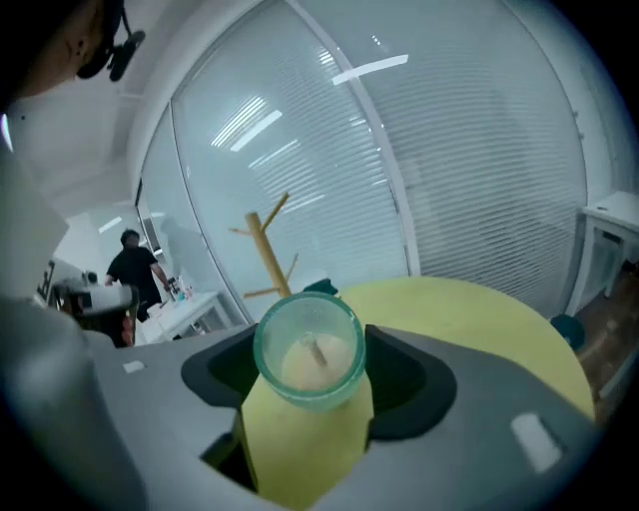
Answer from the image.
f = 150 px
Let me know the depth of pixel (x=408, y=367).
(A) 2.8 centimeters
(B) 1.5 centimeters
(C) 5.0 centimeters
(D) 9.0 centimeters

C

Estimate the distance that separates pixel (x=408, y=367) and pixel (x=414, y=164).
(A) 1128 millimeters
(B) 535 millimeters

B

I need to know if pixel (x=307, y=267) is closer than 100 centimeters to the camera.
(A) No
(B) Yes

B

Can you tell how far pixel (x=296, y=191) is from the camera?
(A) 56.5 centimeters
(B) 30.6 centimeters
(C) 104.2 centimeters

A

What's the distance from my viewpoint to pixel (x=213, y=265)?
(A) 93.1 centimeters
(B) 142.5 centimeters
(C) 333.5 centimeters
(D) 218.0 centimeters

A

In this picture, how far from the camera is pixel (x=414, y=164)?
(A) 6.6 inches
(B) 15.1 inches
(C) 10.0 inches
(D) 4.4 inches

B

